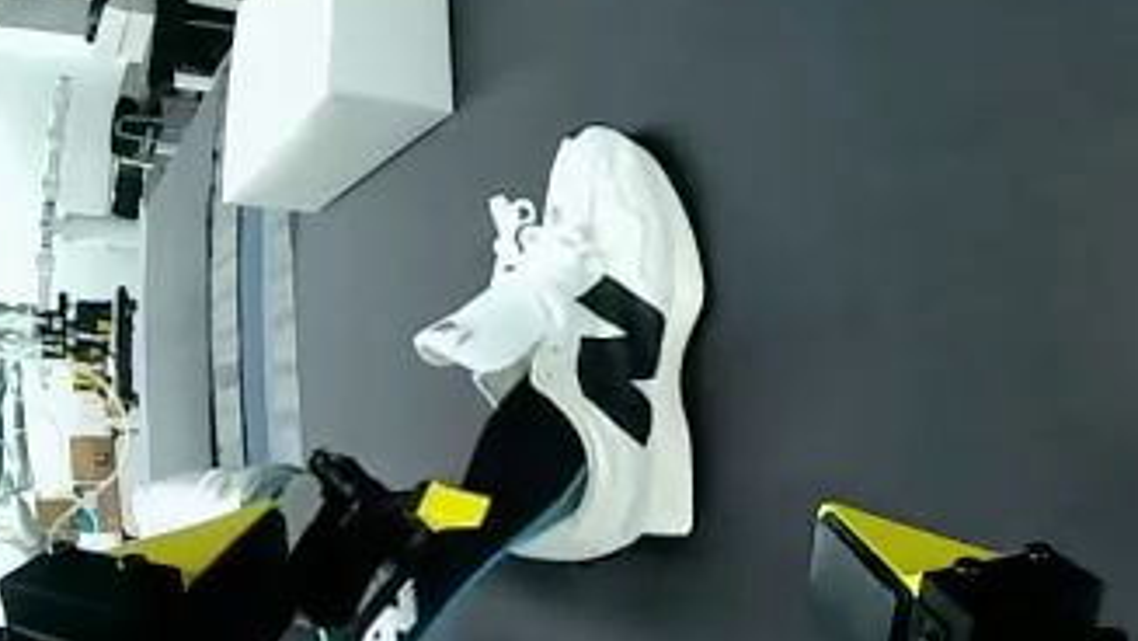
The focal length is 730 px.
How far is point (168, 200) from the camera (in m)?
2.084
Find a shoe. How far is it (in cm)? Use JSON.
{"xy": [589, 308], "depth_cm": 45.0}
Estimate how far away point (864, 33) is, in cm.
38.7
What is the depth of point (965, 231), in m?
0.337
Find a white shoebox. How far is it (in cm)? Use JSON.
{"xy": [342, 71], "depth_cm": 64.8}
